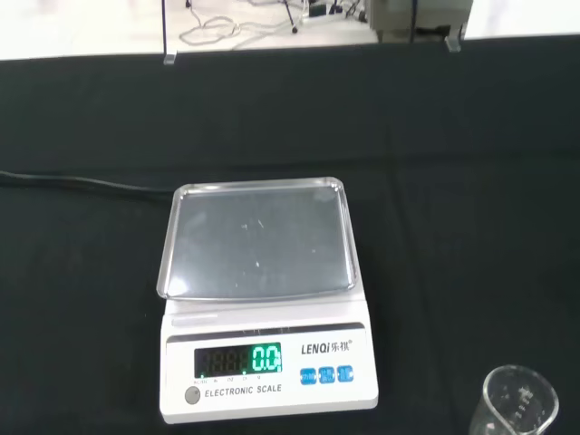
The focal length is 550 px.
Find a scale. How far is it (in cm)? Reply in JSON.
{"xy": [264, 304], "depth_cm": 50.5}
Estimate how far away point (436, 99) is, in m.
0.847
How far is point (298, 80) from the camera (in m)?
0.899
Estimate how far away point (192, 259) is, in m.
0.529
